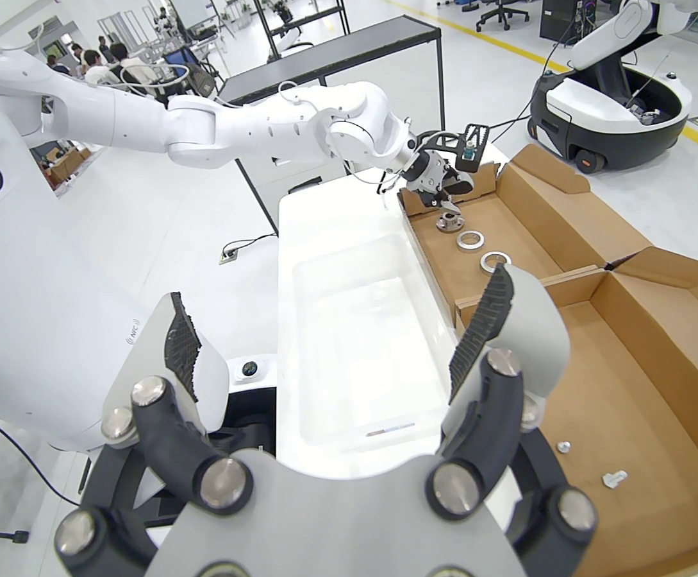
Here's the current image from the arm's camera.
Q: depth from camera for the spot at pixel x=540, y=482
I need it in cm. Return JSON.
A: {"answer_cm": 7.0}
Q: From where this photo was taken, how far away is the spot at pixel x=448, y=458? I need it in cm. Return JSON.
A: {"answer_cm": 6.5}
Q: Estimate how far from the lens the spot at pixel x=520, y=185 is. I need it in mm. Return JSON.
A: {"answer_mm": 588}
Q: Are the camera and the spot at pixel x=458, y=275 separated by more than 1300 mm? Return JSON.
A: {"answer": false}
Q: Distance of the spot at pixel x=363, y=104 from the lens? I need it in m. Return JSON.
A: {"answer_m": 0.421}
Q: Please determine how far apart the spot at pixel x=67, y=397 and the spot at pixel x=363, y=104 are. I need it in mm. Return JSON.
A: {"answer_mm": 526}
